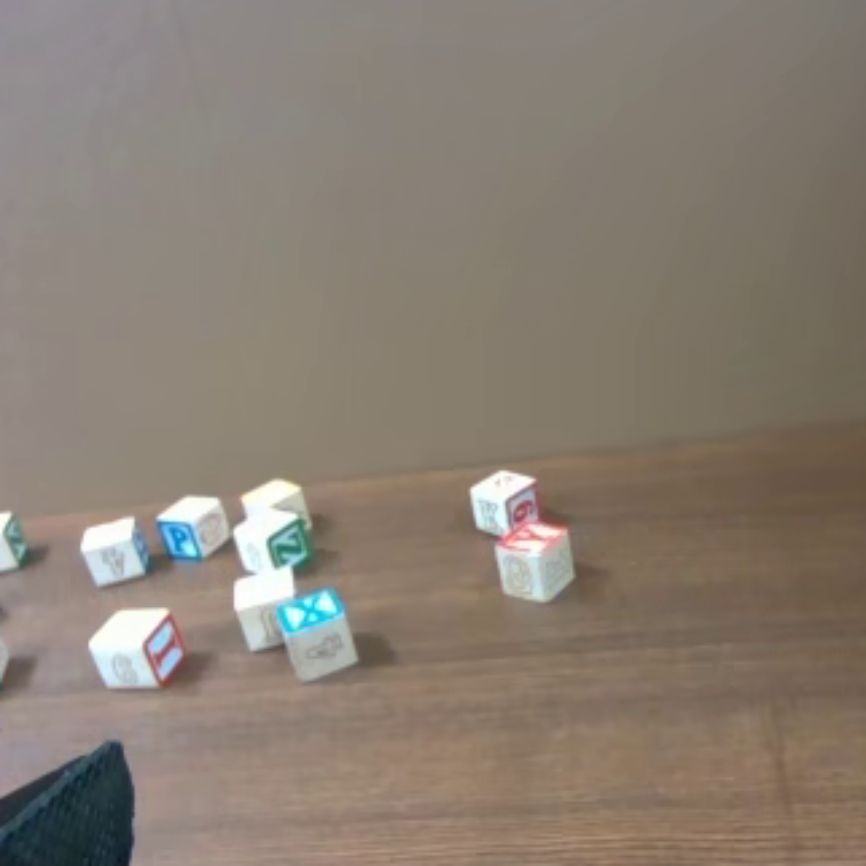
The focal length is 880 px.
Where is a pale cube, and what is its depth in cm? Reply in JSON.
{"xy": [259, 590], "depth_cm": 46.0}
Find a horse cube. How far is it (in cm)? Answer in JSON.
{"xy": [536, 558], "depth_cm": 45.8}
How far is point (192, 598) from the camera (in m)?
0.521
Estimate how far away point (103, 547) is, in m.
0.542
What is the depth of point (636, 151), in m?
0.545
